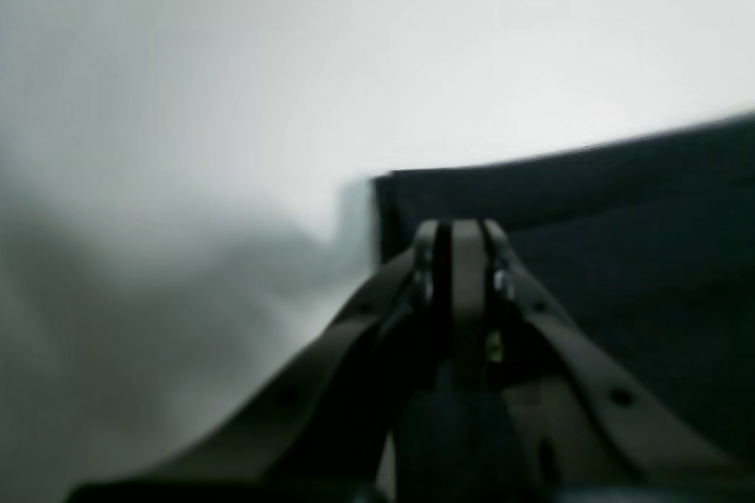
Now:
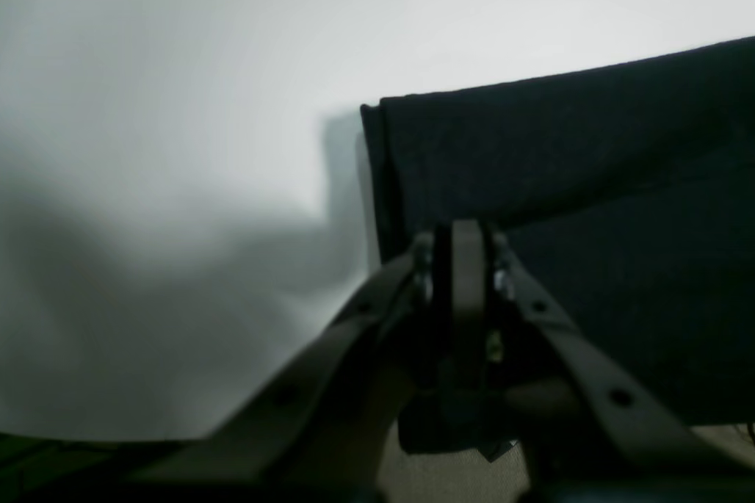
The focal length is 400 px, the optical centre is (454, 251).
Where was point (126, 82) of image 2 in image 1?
[121, 203]
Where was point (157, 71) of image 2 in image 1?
[151, 193]
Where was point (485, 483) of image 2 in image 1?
out of view
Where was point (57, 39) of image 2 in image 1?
[57, 162]
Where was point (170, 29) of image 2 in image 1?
[165, 154]
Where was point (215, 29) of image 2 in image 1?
[207, 155]
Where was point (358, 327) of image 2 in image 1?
on the gripper
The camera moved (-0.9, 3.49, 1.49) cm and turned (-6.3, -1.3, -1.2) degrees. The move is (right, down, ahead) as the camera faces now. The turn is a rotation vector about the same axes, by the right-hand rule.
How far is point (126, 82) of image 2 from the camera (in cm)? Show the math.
In image 1: (121, 203)
Lens distortion: small
Without the rotation = (121, 203) rotated by (6.3, 1.3, 1.2) degrees = (131, 152)
Parallax in y = 152 − 82 = 70 px
Pixels from centre = 152 − 251 = -99 px
Depth = (focal length × move down − pixels from centre × move ahead) / parallax = (400 × 3.49 − (-99) × 1.49) / 70 = (1396 − (-147.51)) / 70 = 1543.51 / 70 = 22.1 cm
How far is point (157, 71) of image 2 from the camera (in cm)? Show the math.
In image 1: (151, 193)
Lens distortion: small
Without the rotation = (151, 193) rotated by (6.3, 1.3, 1.2) degrees = (160, 142)
Parallax in y = 142 − 71 = 71 px
Pixels from centre = 142 − 251 = -109 px
Depth = (focal length × move down − pixels from centre × move ahead) / parallax = (400 × 3.49 − (-109) × 1.49) / 71 = (1396 − (-162.41)) / 71 = 1558.41 / 71 = 21.9 cm
